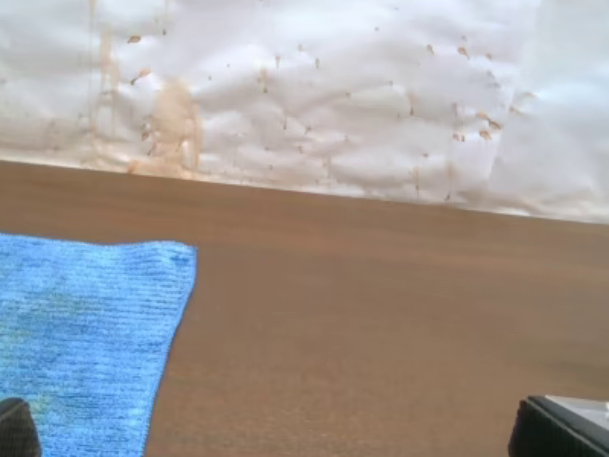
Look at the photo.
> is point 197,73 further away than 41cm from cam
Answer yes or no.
yes
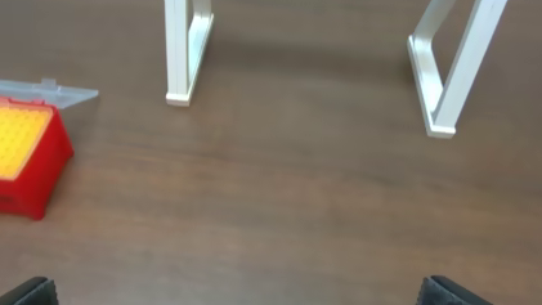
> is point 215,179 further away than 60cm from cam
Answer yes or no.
no
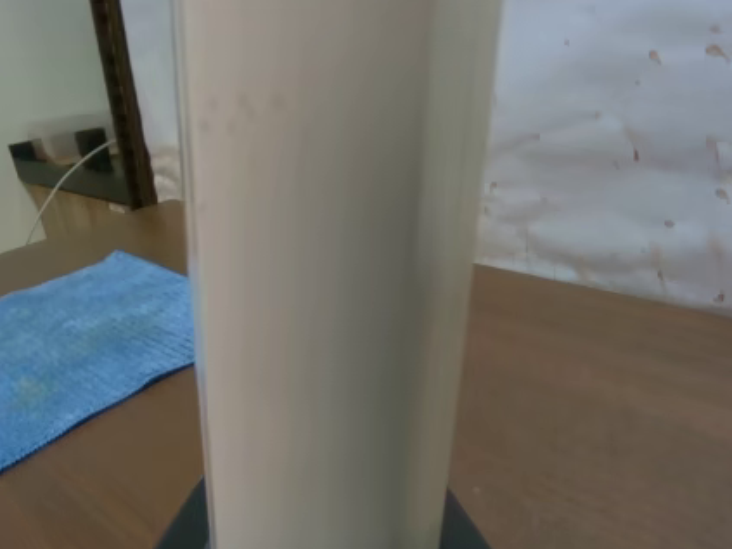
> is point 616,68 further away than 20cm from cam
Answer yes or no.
yes
